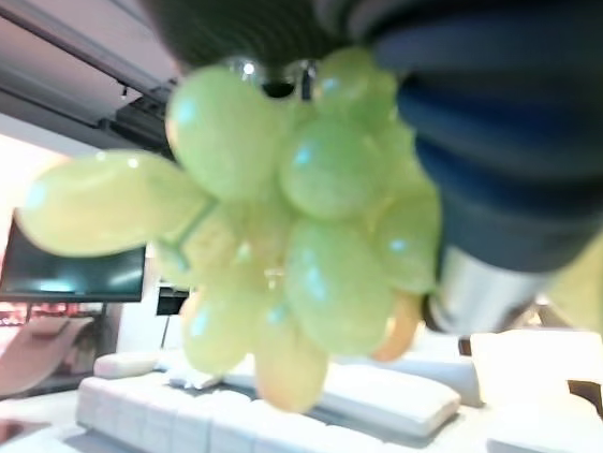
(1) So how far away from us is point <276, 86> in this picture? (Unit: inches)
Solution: That's 2.9 in.
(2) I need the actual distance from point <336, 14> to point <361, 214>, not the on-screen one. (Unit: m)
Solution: Just about 0.036 m.
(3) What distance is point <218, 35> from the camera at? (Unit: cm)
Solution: Looks like 6.1 cm.
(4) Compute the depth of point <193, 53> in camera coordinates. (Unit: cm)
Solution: About 6.6 cm from the camera.
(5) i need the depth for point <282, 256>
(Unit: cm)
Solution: About 7.9 cm.
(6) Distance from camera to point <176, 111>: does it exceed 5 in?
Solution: No
